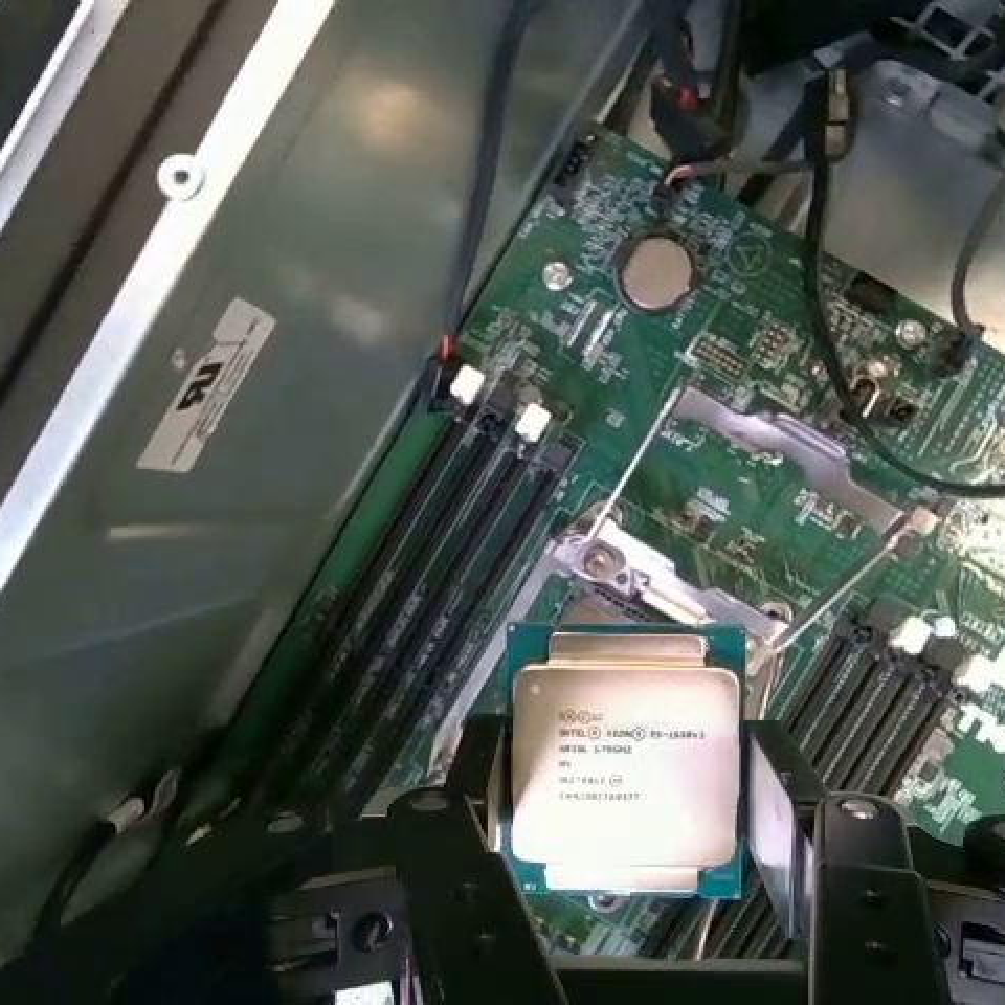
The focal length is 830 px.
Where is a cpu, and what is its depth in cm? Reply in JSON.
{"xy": [624, 765], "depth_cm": 14.0}
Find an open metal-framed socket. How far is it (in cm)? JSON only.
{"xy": [673, 595], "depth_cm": 22.5}
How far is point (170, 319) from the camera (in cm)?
9.1
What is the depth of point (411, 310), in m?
0.198
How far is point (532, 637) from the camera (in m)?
0.154
